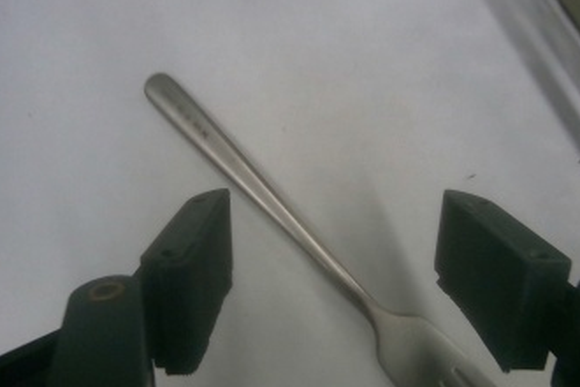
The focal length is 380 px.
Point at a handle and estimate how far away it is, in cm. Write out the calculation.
Position in the image: (174, 104)
Endpoints: (149, 79), (375, 305)
Size in pixels = sqrt((375 - 149)^2 + (305 - 79)^2) = 320 px
Actual size: about 12.5 cm
Depth = focal length * actual size / size in pixels = 380 * 12.5 / 320 = 14.8 cm
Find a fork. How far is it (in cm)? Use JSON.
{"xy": [427, 368], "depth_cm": 12.6}
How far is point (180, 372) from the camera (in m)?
0.072
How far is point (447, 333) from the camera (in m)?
0.130
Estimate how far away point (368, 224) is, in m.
0.140
